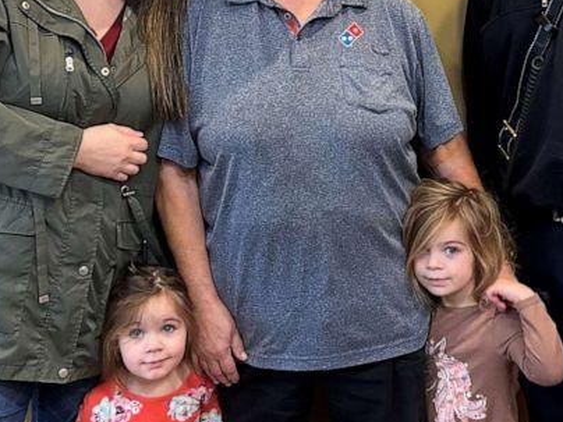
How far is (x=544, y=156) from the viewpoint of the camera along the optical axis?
1.80 meters

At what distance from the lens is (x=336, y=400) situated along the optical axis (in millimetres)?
1863

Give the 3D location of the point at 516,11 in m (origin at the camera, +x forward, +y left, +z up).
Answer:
(1.88, -0.49, 0.42)

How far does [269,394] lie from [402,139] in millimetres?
569

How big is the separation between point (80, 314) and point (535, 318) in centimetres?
88

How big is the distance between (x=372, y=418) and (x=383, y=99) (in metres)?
0.63

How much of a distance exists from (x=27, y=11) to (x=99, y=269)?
49 centimetres

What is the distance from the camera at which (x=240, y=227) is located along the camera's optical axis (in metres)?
1.73

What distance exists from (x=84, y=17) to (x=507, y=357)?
1083 mm

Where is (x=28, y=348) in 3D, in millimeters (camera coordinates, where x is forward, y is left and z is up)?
(1672, 455, -247)

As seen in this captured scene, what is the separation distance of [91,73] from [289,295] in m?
0.56

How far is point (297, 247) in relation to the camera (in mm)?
1718

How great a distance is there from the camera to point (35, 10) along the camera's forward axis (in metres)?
1.62

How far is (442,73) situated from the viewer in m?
1.86

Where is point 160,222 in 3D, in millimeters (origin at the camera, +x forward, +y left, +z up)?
(1894, 249, -22)

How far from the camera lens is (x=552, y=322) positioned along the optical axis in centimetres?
184

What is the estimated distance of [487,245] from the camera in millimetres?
1830

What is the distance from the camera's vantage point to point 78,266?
66.9 inches
